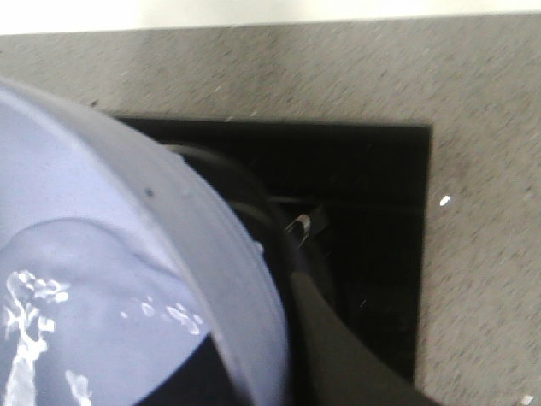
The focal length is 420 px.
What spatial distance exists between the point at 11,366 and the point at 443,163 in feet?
1.03

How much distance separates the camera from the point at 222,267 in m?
0.08

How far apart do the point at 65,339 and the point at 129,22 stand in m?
0.40

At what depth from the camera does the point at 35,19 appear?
468mm

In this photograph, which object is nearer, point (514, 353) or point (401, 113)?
point (514, 353)

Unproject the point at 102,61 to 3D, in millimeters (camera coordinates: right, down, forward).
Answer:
(-187, -157, 469)

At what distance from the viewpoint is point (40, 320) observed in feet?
0.51

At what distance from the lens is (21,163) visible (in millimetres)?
139

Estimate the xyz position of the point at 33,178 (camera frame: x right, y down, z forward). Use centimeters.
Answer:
(-7.9, -0.8, 14.2)

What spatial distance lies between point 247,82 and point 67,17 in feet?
0.75

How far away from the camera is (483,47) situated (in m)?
0.36

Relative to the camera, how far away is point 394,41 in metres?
0.38

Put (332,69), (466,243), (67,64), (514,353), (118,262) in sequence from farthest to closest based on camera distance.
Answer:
(67,64) → (332,69) → (466,243) → (514,353) → (118,262)

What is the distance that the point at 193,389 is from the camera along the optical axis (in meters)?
0.07

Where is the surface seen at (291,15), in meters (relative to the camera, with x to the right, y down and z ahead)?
(0.020, -0.182, 0.404)

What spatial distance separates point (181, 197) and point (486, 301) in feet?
0.95

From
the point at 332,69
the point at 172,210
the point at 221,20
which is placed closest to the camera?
the point at 172,210

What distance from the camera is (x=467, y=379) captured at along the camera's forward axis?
0.961 feet

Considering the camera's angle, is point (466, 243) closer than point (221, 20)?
Yes

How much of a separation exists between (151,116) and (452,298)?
32.4cm

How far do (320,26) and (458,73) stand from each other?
5.40 inches

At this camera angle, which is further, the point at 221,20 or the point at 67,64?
the point at 67,64

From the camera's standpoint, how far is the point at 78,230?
0.501 ft
